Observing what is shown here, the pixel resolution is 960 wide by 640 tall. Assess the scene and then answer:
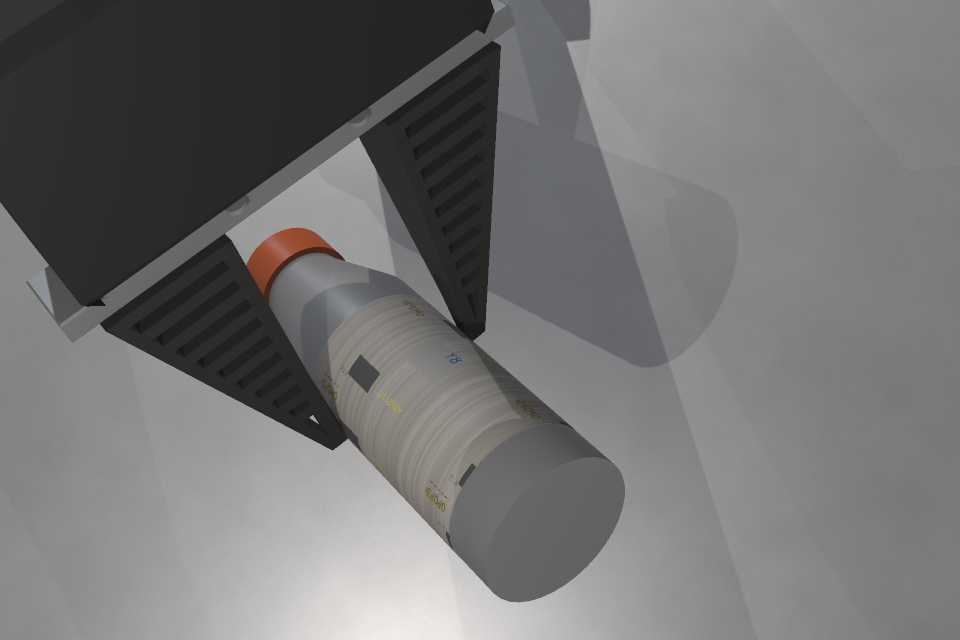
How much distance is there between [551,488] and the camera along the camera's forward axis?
316mm

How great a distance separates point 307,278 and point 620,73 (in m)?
0.267

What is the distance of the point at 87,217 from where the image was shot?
0.270 m

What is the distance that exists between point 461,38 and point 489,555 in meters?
0.120

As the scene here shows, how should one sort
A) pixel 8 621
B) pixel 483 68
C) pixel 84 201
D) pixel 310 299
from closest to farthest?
1. pixel 84 201
2. pixel 483 68
3. pixel 310 299
4. pixel 8 621

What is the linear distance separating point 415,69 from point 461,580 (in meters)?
0.321

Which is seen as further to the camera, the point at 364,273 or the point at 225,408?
the point at 225,408

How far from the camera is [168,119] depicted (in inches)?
10.63

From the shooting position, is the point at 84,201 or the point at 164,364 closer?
the point at 84,201

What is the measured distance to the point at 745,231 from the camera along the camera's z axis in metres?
0.595

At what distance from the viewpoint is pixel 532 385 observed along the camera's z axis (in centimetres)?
58.6

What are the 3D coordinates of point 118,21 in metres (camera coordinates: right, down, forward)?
(-0.068, -0.056, 0.253)

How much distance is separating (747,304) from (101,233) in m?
0.372

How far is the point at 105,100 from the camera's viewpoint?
260 millimetres

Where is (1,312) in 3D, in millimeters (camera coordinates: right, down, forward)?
(-211, -3, 593)

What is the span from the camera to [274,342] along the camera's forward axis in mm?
324

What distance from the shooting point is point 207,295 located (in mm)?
301
